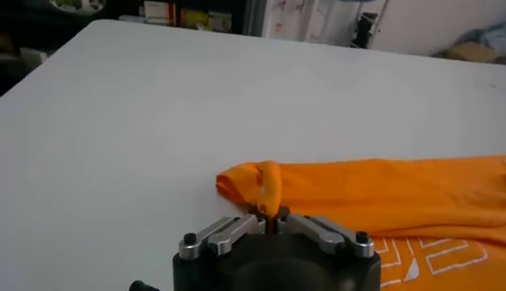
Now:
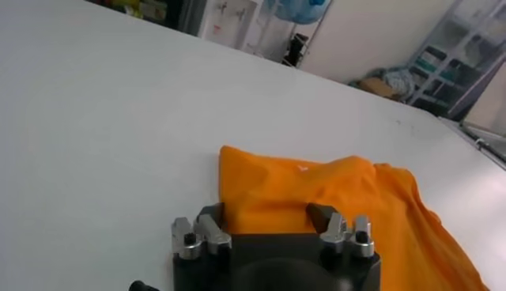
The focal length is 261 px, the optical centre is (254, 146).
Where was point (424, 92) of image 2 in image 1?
out of view
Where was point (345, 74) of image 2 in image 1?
[427, 46]
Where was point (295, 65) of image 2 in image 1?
[365, 46]
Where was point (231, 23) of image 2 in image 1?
[292, 18]
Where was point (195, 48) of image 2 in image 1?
[258, 48]
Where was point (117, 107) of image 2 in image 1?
[200, 106]
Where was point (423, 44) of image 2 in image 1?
out of view
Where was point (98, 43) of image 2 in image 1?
[181, 59]
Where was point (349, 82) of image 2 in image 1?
[433, 53]
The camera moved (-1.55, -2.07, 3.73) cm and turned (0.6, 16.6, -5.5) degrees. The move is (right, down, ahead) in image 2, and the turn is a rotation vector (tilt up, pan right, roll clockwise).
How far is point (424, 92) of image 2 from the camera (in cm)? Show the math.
Match in image 1: out of view, so can't triangulate
Estimated depth ≈ 244.8 cm
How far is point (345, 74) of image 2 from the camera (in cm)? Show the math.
Match in image 1: (427, 46)
Lens distortion: small
Without the rotation = (427, 46) rotated by (-0.6, -16.6, 5.5) degrees = (340, 73)
Disparity in x = 340 - 345 = -5 px, too small to triangulate
Estimated depth ≈ 236.9 cm
